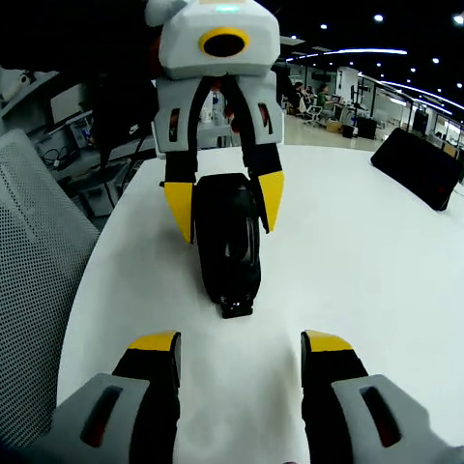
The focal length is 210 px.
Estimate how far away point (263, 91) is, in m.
0.125
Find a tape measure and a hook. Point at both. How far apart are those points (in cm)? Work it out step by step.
Tape measure: at (226, 243), depth ≈ 13.0 cm
Hook: at (235, 307), depth ≈ 14.7 cm
Gap in the image plane ≈ 4.9 cm
Depth gap = 14.7 - 13.0 = 1.7 cm
Total distance = sqrt(gap in the image plane^2 + depth gap^2) = sqrt(4.9^2 + 1.7^2) = 5.2 cm
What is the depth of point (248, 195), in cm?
13.8
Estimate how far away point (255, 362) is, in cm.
12.6
